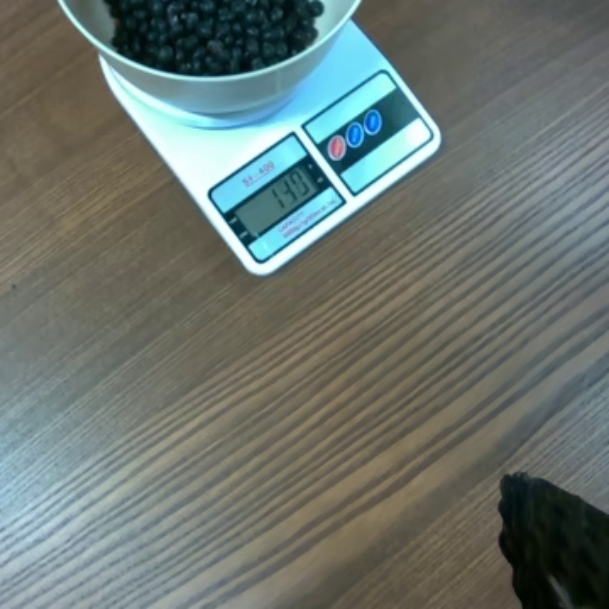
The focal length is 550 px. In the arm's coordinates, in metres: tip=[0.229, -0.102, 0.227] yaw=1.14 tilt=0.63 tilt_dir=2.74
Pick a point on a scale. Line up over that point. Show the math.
Scale: pixel (281, 168)
Where the gripper would land: (264, 432)
Error right in the image ≈ 0.010 m
Error up in the image ≈ 0.159 m
Image right, in the arm's axes = (cos(yaw), sin(yaw)) = (cos(1.14), sin(1.14)) = (0.418, 0.909)
Image up, in the arm's axes = (-sin(yaw), cos(yaw)) = (-0.909, 0.418)
Move = error right · image right + error up · image up = 0.010 · (0.418, 0.909) + 0.159 · (-0.909, 0.418) = (-0.140, 0.076) m
Target = tip + move = (0.229, -0.102) + (-0.140, 0.076) = (0.089, -0.026) m
Length of the move = √((-0.140)² + 0.076²) = 0.159 m
Lined up to begin with (within 0.02 m)? 0.159 ≥ 0.02, so no
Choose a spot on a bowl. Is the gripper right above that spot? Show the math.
Bowl: pixel (232, 93)
Where the gripper would land: (264, 432)
Error right in the image ≈ -0.017 m
Error up in the image ≈ 0.169 m
Image right, in the arm's axes = (cos(yaw), sin(yaw)) = (cos(1.14), sin(1.14)) = (0.418, 0.909)
Image up, in the arm's axes = (-sin(yaw), cos(yaw)) = (-0.909, 0.418)
Move = error right · image right + error up · image up = -0.017 · (0.418, 0.909) + 0.169 · (-0.909, 0.418) = (-0.161, 0.055) m
Target = tip + move = (0.229, -0.102) + (-0.161, 0.055) = (0.068, -0.047) m
Length of the move = √((-0.161)² + 0.055²) = 0.170 m
Lined up (within 0.02 m)? 0.170 ≥ 0.02, so no
